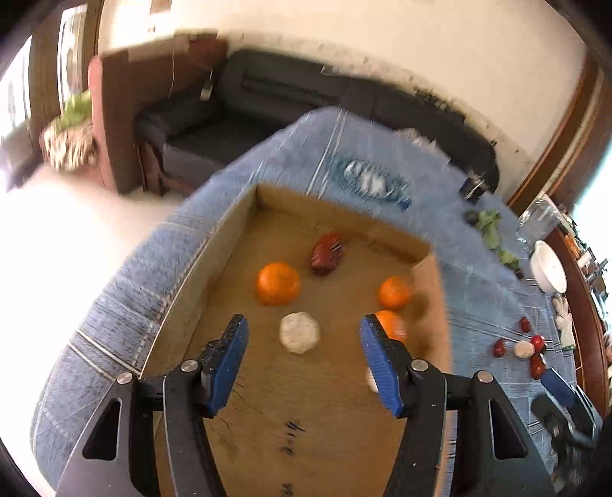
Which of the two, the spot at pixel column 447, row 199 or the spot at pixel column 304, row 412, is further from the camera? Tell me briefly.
The spot at pixel column 447, row 199 is more distant.
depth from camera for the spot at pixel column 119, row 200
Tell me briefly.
I'd estimate 109.8 centimetres.
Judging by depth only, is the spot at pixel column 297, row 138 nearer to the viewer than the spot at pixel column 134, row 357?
Nope
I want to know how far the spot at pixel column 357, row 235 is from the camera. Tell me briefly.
Roughly 24.5 centimetres.
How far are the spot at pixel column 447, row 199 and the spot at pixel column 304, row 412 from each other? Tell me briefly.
It comes to 46.2 centimetres.
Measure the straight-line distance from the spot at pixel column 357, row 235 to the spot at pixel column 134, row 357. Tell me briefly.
roughly 23.4 centimetres
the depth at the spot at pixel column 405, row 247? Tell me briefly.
Approximately 24.2 centimetres.
